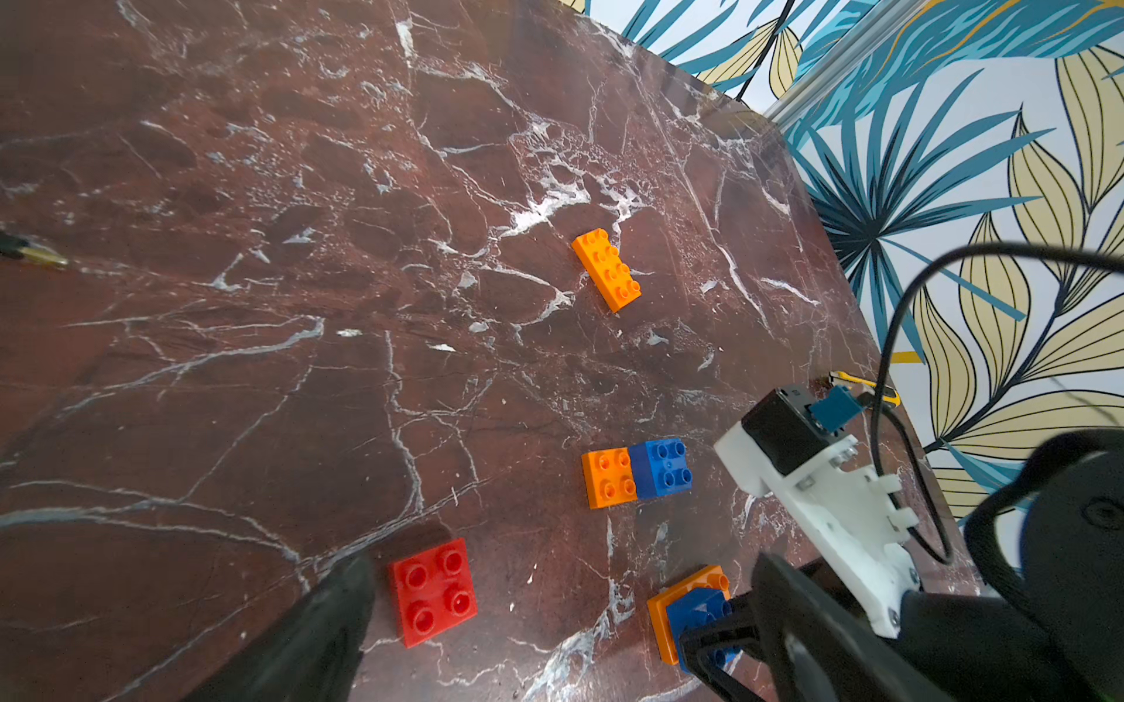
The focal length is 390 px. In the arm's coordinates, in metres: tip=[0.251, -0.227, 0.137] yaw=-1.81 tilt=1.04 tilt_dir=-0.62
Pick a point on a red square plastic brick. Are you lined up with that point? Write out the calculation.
Red square plastic brick: pixel (431, 578)
Spot straight below the gripper: (434, 567)
Gap right in the picture ≈ 0.000 m
Gap up in the picture ≈ -0.003 m
Picture right, in the arm's axes = (cos(yaw), sin(yaw)) = (cos(-1.81), sin(-1.81)) = (-0.237, -0.972)
Picture up, in the arm's axes = (-sin(yaw), cos(yaw)) = (0.972, -0.237)
Move = gap right * picture right + gap up * picture up = 0.000 * (-0.237, -0.972) + (-0.003) * (0.972, -0.237) = (-0.003, 0.001) m
Goal = tip + move = (0.251, -0.227) + (-0.003, 0.001) = (0.248, -0.226) m
Length of the move = sqrt((-0.003)^2 + 0.001^2) = 0.003 m
Lined up (within 0.02 m)? 0.003 < 0.02, so yes
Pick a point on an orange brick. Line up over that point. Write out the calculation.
Orange brick: pixel (599, 254)
Spot straight below the gripper: (434, 567)
Gap right in the picture ≈ 0.104 m
Gap up in the picture ≈ 0.208 m
Picture right, in the arm's axes = (cos(yaw), sin(yaw)) = (cos(-1.81), sin(-1.81)) = (-0.237, -0.972)
Picture up, in the arm's axes = (-sin(yaw), cos(yaw)) = (0.972, -0.237)
Move = gap right * picture right + gap up * picture up = 0.104 * (-0.237, -0.972) + 0.208 * (0.972, -0.237) = (0.178, -0.150) m
Goal = tip + move = (0.251, -0.227) + (0.178, -0.150) = (0.429, -0.377) m
Length of the move = sqrt(0.178^2 + (-0.150)^2) = 0.233 m
Already lined up (within 0.02 m)? 0.233 >= 0.02, so no
